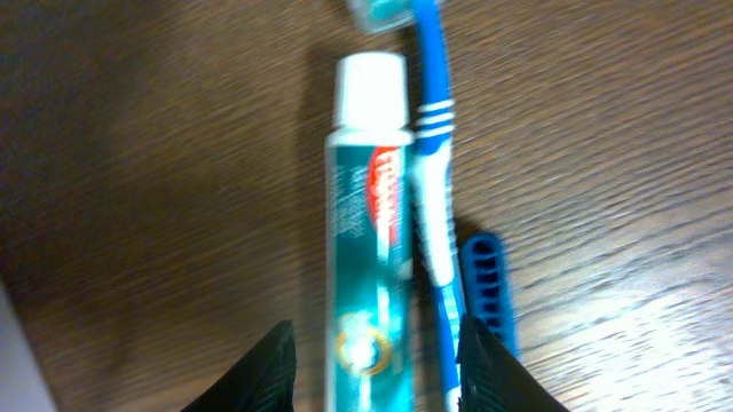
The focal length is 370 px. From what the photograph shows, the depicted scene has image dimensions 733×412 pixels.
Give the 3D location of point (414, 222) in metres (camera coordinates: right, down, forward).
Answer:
(0.015, 0.005, 0.107)

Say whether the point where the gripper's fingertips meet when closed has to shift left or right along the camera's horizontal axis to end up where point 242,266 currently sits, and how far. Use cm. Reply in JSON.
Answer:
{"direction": "left", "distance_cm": 3.9}

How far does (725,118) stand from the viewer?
110 millimetres

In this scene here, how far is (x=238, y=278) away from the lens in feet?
0.395

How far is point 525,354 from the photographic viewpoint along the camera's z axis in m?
0.118

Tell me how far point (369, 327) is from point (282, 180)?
52mm

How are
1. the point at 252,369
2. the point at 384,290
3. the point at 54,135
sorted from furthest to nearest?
1. the point at 54,135
2. the point at 384,290
3. the point at 252,369

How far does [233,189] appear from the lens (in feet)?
0.388

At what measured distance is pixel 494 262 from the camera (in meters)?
0.107

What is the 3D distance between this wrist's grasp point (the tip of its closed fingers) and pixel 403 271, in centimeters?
2.1

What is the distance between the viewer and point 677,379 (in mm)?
116

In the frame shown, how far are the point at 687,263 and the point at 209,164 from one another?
0.500ft

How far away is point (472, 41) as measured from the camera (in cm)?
11.2

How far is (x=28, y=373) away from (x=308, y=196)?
0.110 meters

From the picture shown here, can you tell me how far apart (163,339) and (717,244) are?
7.02 inches

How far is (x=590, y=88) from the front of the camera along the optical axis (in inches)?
4.36

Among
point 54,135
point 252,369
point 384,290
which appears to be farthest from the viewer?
point 54,135

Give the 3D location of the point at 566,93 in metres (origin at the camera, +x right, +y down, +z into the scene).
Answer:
(0.061, -0.034, 0.111)

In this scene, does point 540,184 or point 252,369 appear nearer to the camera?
point 252,369

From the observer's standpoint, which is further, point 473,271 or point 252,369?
point 473,271

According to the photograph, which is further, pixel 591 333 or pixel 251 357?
pixel 591 333

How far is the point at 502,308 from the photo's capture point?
107 millimetres

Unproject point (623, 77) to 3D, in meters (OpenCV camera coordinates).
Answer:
(0.078, -0.038, 0.110)

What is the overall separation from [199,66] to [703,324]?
177 mm

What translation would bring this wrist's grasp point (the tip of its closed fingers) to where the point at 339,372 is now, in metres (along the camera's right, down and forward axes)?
(-0.006, 0.013, 0.010)

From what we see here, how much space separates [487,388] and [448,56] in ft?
0.295

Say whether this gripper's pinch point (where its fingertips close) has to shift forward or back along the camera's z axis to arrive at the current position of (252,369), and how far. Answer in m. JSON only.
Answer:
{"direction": "back", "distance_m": 0.027}
